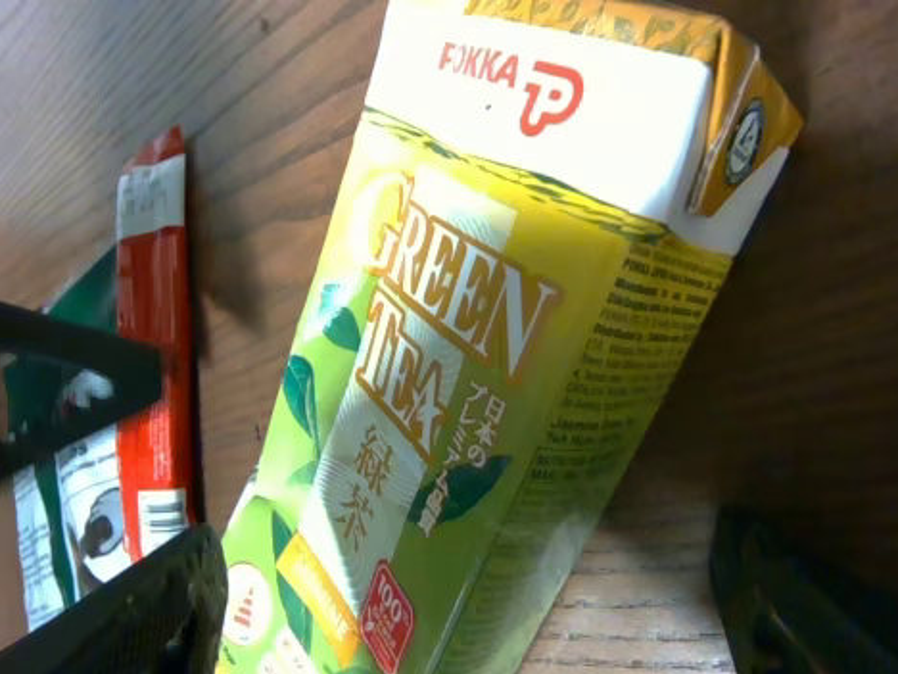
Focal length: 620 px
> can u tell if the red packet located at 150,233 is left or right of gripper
left
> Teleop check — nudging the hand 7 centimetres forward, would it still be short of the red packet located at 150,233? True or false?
true
